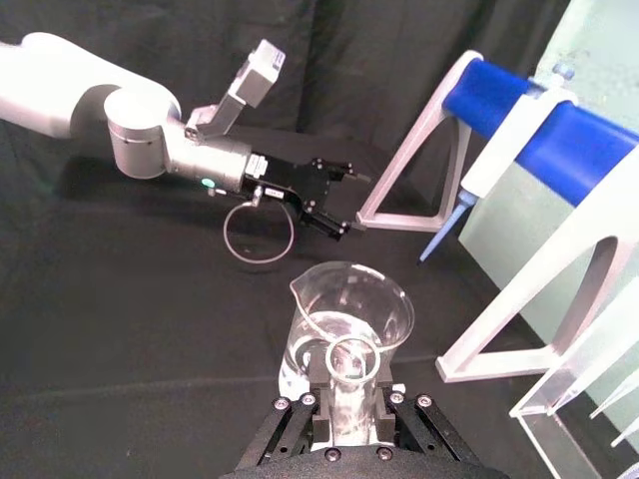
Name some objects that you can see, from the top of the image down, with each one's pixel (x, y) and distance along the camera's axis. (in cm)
blue and white rack: [591, 162]; 32.9 cm
glass beaker: [334, 300]; 34.6 cm

